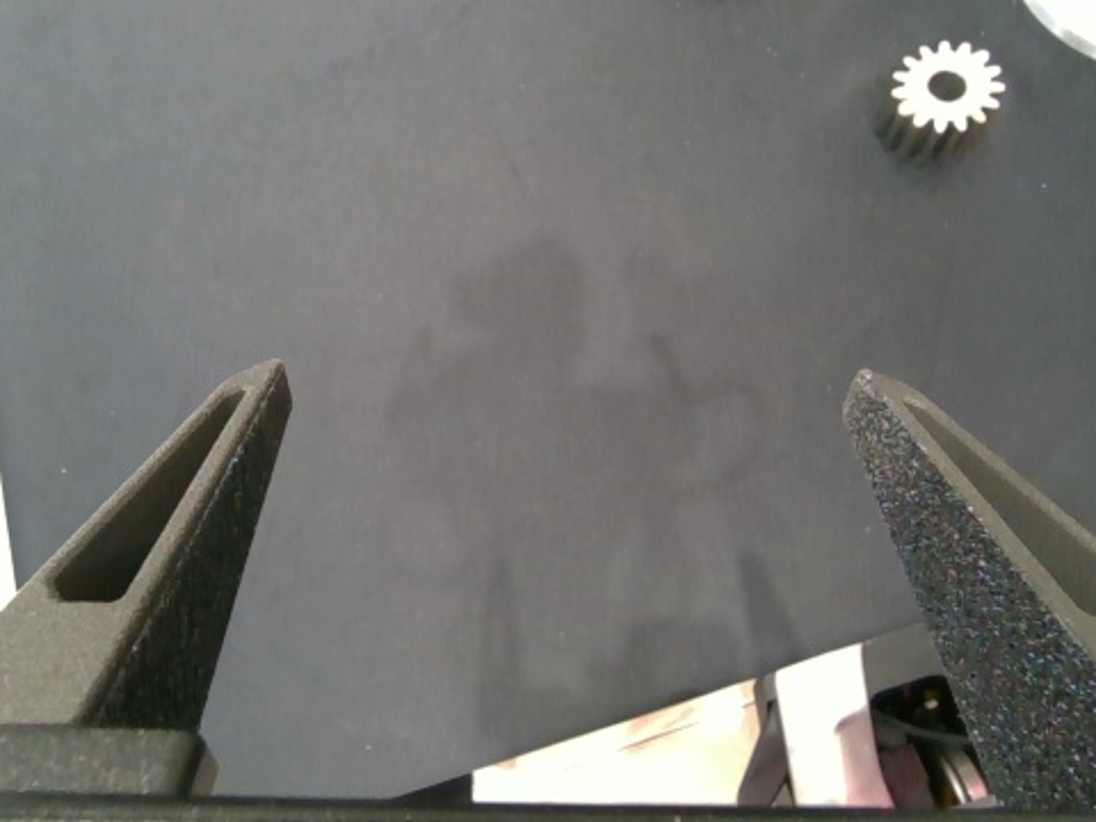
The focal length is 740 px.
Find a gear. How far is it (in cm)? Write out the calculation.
Location: (946, 92)
Edge pixels: (894, 87), (988, 116)
Size in the image = sqrt((988 - 894)^2 + (116 - 87)^2) = 98 px
Actual size ≈ 3.7 cm
Depth = focal length * actual size / size in the image = 740 * 3.7 / 98 = 27.9 cm
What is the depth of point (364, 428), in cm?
33.6
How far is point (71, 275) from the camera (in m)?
0.38
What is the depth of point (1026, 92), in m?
0.32
